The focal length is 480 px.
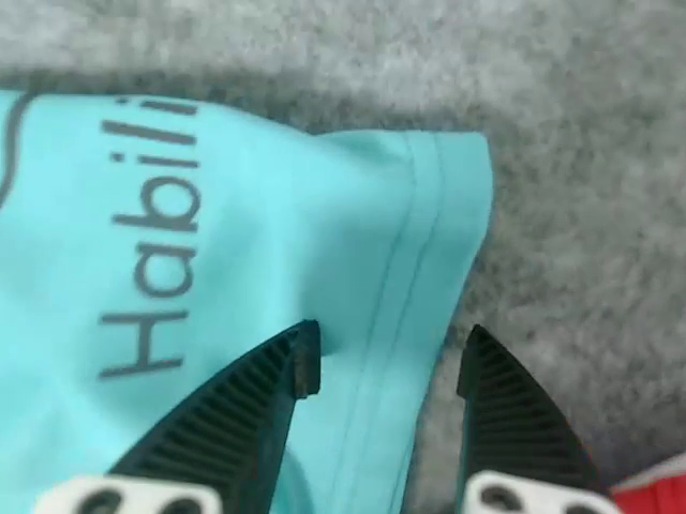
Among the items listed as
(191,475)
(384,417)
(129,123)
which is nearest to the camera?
(191,475)

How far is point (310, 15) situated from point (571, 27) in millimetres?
57

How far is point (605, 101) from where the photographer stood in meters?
0.11

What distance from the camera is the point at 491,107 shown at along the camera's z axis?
11.1 centimetres

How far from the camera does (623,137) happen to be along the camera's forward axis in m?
0.11

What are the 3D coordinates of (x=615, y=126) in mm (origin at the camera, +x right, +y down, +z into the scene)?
(61, -30, 113)

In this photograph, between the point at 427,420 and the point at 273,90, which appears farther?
the point at 427,420

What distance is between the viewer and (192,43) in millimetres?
106

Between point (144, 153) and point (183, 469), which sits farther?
point (144, 153)

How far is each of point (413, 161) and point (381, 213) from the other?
14 millimetres

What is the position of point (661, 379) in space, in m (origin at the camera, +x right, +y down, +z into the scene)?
(0.087, 0.035, 0.137)

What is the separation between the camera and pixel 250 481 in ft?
0.27

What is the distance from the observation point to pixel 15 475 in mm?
124

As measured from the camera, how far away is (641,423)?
0.465 ft

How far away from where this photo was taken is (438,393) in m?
0.14

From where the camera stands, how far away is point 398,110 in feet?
0.36

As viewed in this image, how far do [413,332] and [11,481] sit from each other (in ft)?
0.36

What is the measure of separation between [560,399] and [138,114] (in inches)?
5.17

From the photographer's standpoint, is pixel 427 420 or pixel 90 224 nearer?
pixel 90 224

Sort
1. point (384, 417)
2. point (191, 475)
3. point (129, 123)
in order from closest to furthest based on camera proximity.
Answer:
point (191, 475)
point (129, 123)
point (384, 417)

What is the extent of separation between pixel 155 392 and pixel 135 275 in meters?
0.03

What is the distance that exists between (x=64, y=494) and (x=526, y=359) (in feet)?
0.36

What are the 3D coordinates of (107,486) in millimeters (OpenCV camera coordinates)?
(-36, 33, 70)
